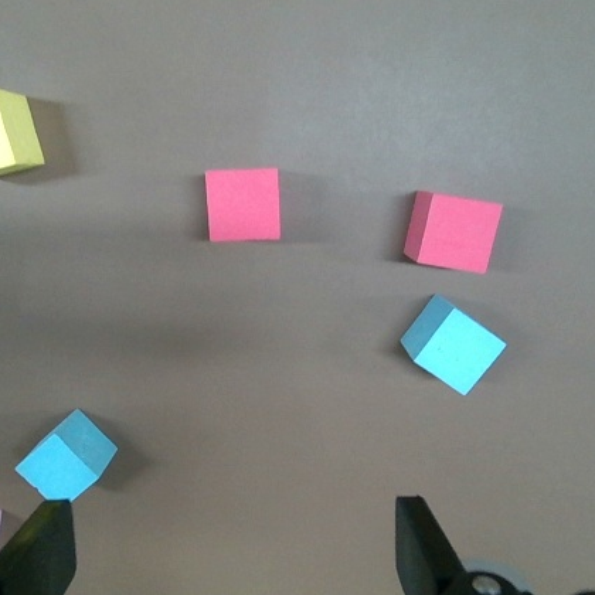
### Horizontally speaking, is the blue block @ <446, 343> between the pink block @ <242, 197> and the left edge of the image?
No.

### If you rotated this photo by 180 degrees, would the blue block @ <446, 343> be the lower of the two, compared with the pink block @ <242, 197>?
No.

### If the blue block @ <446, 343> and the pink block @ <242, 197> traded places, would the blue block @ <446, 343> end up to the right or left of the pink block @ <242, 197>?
Left.

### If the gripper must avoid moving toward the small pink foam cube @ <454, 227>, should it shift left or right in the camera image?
Left.

